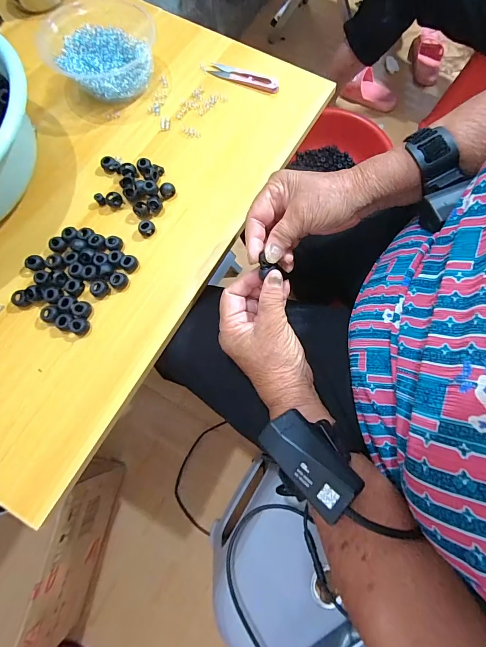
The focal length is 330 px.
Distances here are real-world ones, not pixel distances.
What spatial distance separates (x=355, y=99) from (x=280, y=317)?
3.518 ft

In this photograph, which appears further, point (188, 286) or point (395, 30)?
point (395, 30)

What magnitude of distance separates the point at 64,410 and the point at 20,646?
489 mm

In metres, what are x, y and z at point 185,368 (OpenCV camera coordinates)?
(-0.058, 0.041, 0.389)

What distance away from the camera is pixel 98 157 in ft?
1.345

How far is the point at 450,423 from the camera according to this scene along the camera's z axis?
0.545ft

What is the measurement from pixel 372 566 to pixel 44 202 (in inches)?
18.77

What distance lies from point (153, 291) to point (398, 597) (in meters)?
0.322

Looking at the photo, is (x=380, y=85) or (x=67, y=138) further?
(x=380, y=85)

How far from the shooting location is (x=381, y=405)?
0.867 ft

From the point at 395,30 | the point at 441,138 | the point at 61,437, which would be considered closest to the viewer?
the point at 441,138

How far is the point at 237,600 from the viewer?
0.481m

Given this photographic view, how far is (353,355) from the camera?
0.976 feet

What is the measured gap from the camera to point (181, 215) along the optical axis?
1.291 ft

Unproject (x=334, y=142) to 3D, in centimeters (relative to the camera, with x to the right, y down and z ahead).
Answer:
(28.5, -56.8, 91.6)

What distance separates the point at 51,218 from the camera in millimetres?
411

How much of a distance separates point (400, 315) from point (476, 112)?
7.45 inches

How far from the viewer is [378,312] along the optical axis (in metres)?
0.275

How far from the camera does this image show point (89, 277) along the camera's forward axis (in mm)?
375

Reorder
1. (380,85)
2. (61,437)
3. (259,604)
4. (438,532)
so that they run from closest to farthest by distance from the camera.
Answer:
(438,532)
(61,437)
(259,604)
(380,85)

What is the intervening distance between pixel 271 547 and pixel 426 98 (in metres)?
1.319

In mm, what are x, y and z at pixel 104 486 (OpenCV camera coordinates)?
(-261, 307, 759)

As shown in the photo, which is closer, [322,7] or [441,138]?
[441,138]
